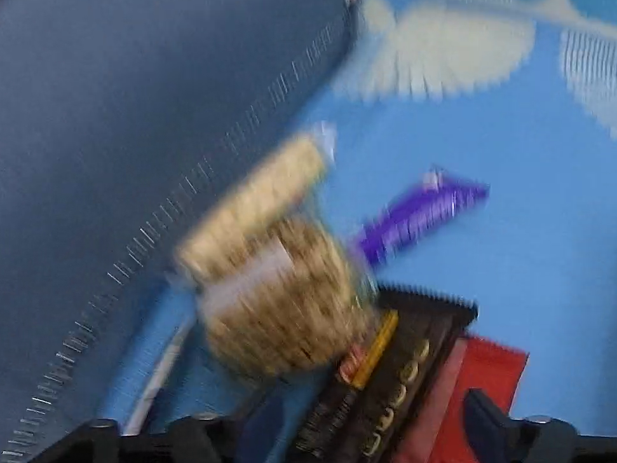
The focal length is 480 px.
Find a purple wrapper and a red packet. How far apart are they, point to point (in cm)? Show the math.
Purple wrapper: at (439, 197), depth ≈ 25.7 cm
Red packet: at (492, 367), depth ≈ 22.0 cm
Gap in the image plane ≈ 9.0 cm
Depth gap = 25.7 - 22.0 = 3.7 cm
Distance = √(gap in the image plane² + depth gap²) = √(9.0² + 3.7²) = 9.7 cm
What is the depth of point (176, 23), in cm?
21.3
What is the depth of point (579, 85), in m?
0.363
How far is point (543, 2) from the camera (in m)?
0.363
